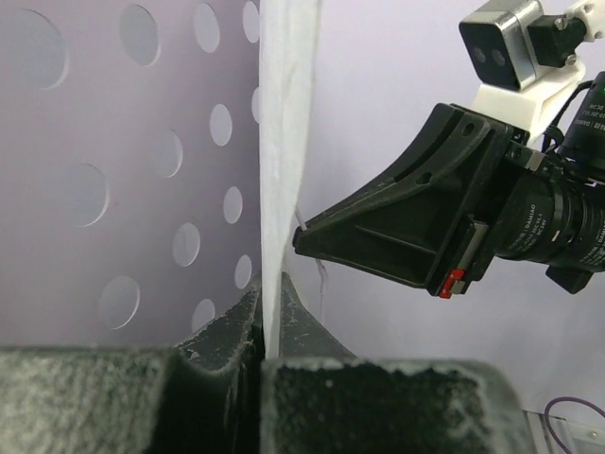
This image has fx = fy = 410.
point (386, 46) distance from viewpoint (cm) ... 62.3
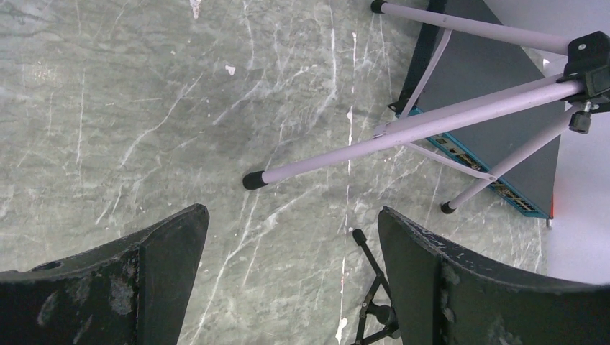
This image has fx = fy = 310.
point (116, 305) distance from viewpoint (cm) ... 7.8
